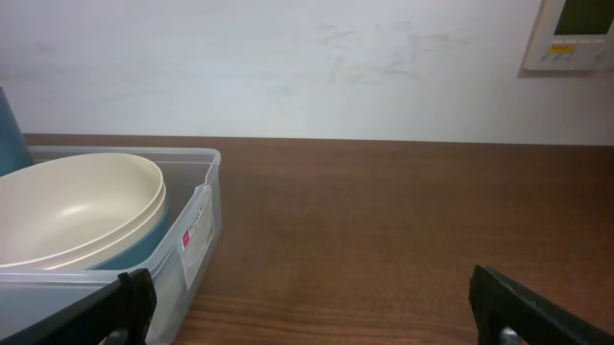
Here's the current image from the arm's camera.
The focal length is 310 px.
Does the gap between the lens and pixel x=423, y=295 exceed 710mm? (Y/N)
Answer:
N
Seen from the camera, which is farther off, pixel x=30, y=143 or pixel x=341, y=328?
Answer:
pixel x=30, y=143
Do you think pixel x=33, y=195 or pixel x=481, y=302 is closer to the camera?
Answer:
pixel x=481, y=302
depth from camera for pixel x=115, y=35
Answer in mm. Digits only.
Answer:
555
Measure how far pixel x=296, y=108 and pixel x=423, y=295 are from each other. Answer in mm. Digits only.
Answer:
403
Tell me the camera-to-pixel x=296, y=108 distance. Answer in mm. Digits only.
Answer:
594
